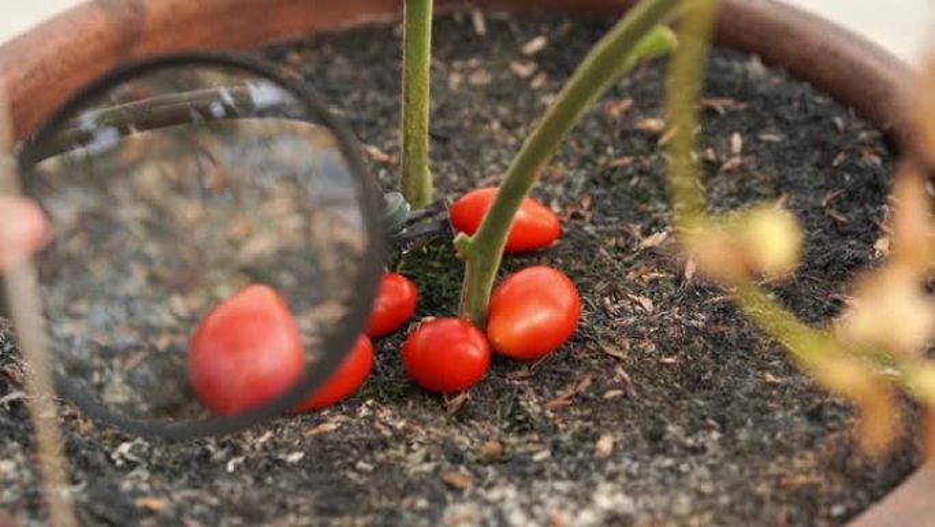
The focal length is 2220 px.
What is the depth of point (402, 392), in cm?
59.3
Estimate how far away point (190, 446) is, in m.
0.568
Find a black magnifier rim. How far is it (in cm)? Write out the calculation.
Pixel: (360, 282)
Edge pixels: (207, 52), (267, 419)
Apparent size = √((267 − 207)² + (419 − 52)²) = 372 px
Physical size ≈ 8.7 cm
Distance = focal length × physical size ÷ apparent size = 2220 × 8.7 ÷ 372 = 51.9 cm
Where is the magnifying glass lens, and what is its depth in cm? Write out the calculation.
Pixel: (200, 247)
Edge pixels: (197, 60), (202, 430)
Apparent size = √((202 − 197)² + (430 − 60)²) = 370 px
Physical size ≈ 9.5 cm
Distance = focal length × physical size ÷ apparent size = 2220 × 9.5 ÷ 370 = 57.0 cm
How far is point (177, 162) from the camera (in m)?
0.595
